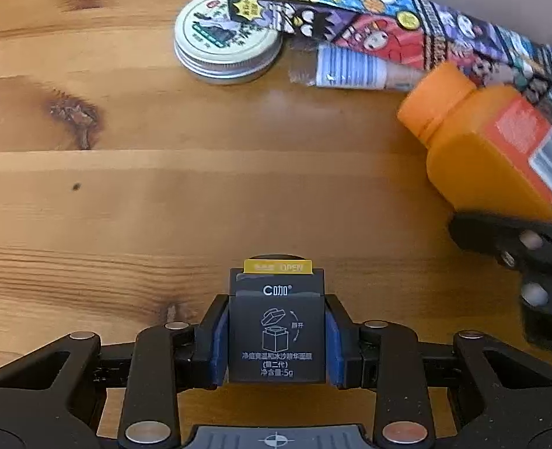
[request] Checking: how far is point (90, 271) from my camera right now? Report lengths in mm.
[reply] 156 mm
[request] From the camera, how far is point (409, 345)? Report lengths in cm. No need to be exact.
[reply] 9 cm
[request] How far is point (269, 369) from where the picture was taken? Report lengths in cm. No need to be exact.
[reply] 12 cm
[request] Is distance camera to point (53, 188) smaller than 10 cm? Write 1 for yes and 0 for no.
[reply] 0
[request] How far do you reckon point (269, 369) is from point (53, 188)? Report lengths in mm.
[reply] 116 mm
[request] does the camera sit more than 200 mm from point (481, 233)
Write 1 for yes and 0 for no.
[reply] 0
